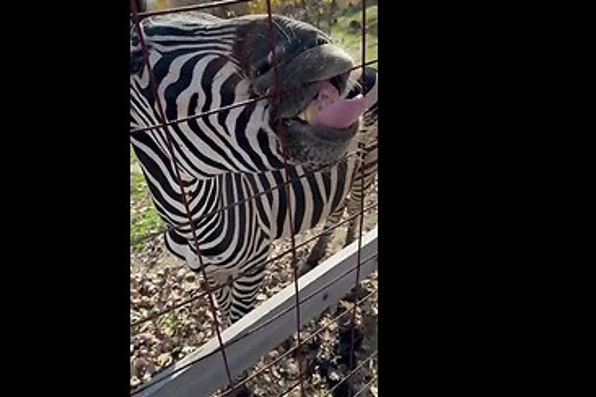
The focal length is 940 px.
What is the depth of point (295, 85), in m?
2.327
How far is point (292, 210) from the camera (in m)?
3.489
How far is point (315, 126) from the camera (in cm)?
235.4
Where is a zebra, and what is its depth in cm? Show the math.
Location: (245, 143)
Opposite edges: (232, 20), (251, 306)
Apparent size = sqrt((251 - 232)^2 + (306 - 20)^2) = 287 px
Actual size: about 90.0 cm
Depth = focal length * actual size / apparent size = 940 * 90.0 / 287 = 294.8 cm
